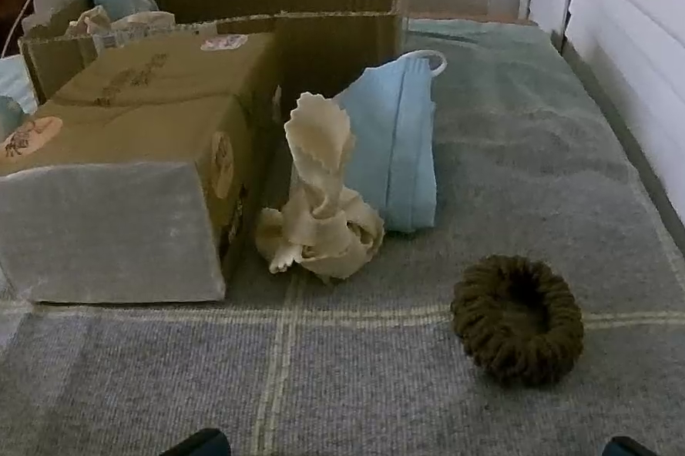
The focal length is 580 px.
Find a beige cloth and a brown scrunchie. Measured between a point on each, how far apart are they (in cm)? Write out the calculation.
Beige cloth: at (328, 232), depth ≈ 17.9 cm
Brown scrunchie: at (516, 311), depth ≈ 17.4 cm
Offset in the image plane ≈ 6.3 cm
Depth offset = 17.9 − 17.4 = 0.5 cm
Distance = √(offset in the image plane² + depth offset²) = √(6.3² + 0.5²) = 6.3 cm
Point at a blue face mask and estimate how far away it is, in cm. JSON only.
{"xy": [388, 106], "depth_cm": 22.5}
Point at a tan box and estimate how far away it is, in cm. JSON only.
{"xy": [127, 193], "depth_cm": 16.0}
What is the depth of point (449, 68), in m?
0.34
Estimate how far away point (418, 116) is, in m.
0.22
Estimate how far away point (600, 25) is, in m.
0.37
